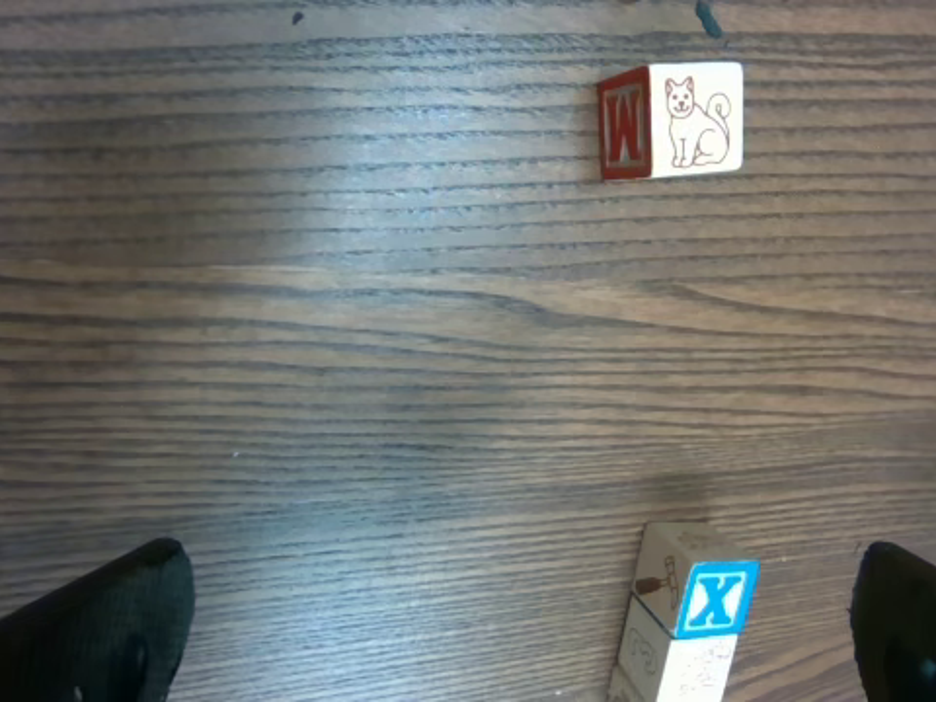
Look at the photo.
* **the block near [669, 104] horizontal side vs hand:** Right
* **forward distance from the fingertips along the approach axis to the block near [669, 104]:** 113 mm
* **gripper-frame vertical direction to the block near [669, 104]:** Up
